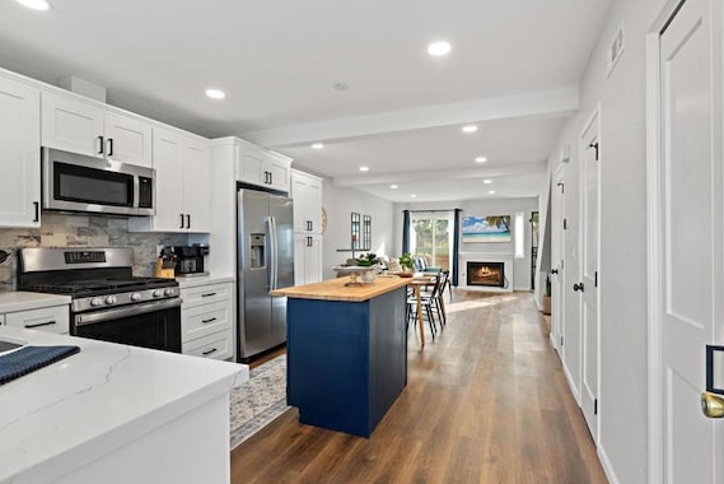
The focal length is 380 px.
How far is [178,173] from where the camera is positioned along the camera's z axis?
362 cm

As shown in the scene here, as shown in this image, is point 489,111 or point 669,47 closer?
point 669,47

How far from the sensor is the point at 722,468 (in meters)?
0.94

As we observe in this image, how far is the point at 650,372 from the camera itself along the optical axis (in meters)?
1.42

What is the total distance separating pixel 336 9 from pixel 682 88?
1.66 meters

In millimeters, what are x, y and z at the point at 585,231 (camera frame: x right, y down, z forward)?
(1572, -74, 2599)

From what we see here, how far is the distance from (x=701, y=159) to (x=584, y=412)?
2182 mm

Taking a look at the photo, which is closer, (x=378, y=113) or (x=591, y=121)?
(x=591, y=121)

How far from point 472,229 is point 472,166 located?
4567 mm

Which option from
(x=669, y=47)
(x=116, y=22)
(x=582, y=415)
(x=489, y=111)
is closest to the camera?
(x=669, y=47)

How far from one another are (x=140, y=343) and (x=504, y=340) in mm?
4014

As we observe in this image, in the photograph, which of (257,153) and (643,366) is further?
(257,153)

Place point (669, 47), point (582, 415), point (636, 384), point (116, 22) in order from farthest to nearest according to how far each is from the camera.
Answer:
point (582, 415) → point (116, 22) → point (636, 384) → point (669, 47)

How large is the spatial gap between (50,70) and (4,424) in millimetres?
3097

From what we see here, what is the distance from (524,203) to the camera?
9.79 m

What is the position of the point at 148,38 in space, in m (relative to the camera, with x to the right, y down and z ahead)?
(-1.33, -1.26, 2.39)

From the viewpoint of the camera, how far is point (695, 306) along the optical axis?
113 centimetres

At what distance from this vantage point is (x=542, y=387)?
3160mm

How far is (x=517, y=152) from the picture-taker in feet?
16.9

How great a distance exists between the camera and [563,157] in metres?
3.53

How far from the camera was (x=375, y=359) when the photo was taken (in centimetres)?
250

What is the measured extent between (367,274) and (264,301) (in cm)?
172

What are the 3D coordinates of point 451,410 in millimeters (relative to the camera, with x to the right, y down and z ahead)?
(661, 1249, 2741)
